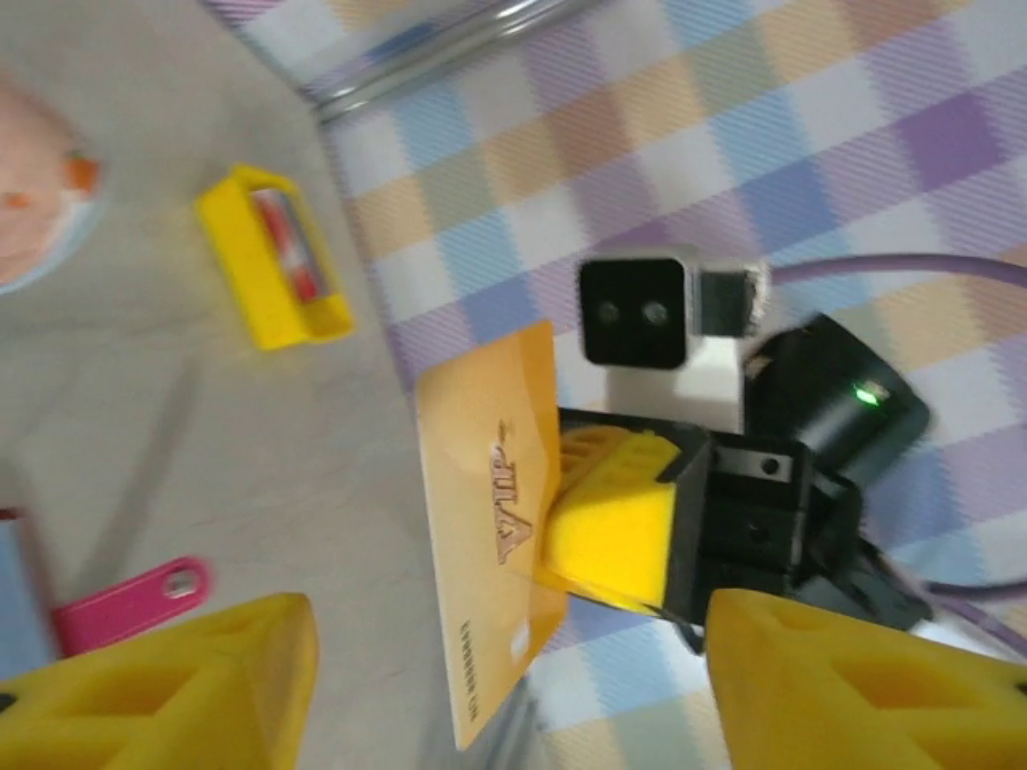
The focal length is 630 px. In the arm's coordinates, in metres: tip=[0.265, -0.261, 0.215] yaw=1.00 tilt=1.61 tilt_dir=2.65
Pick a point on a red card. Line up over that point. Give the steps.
Red card: at (286, 241)
Going straight down, the gripper lands: left of the picture
Offset right in the picture ≈ -0.065 m, after correcting for the viewing angle (in raw pixels, the point is right of the landing spot)
Offset up in the picture ≈ 0.392 m
Picture right, in the arm's axes = (cos(yaw), sin(yaw)) = (cos(1.00), sin(1.00)) = (0.540, 0.841)
Picture up, in the arm's axes = (-sin(yaw), cos(yaw)) = (-0.841, 0.540)
Move = offset right × picture right + offset up × picture up = -0.065 × (0.540, 0.841) + 0.392 × (-0.841, 0.540) = (-0.365, 0.157) m
Target = tip + move = (0.265, -0.261) + (-0.365, 0.157) = (-0.100, -0.104) m
Length of the move = √((-0.365)² + 0.157²) = 0.397 m
Lined up to begin with (within 0.02 m)? 0.397 ≥ 0.02, so no
